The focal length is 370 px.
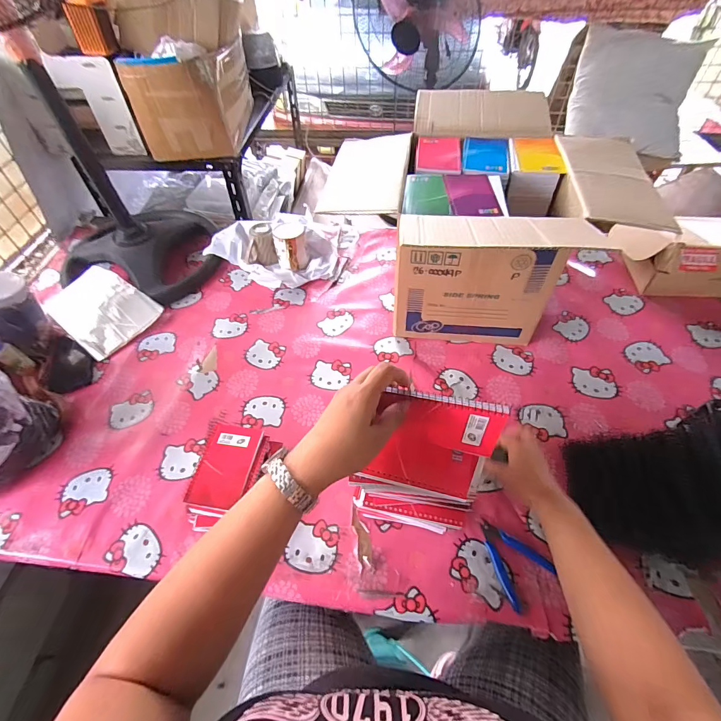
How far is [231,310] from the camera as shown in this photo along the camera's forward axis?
86.9 cm

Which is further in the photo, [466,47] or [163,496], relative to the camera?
[466,47]

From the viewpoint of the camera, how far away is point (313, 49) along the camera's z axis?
1.485m

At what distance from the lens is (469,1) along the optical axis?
3.784 feet

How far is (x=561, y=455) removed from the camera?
0.634m

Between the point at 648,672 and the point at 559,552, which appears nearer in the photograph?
the point at 648,672

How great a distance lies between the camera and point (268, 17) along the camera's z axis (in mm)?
1373

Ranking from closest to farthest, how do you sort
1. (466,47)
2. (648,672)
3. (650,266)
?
(648,672), (650,266), (466,47)

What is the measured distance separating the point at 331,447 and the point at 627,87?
1.747 meters

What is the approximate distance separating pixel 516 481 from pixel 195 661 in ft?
1.398

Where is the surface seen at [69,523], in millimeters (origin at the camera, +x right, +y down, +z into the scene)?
(-457, 256, 585)

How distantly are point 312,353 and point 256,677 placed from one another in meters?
0.527

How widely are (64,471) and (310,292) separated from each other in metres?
0.585

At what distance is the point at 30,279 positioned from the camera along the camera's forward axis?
94.6 cm

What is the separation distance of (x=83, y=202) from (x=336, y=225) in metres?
0.770

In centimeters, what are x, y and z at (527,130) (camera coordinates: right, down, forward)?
(32.8, -45.2, 73.4)

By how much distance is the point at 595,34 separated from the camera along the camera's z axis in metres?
1.294

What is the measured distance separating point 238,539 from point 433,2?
1.554 metres

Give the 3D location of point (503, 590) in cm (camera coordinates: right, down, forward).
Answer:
(19.6, 31.6, 51.2)

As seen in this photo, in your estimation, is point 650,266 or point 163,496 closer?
point 163,496

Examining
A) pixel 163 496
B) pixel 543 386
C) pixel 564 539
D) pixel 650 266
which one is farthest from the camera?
pixel 650 266

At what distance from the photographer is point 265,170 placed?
4.620ft

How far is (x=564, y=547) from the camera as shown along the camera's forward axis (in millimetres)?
437
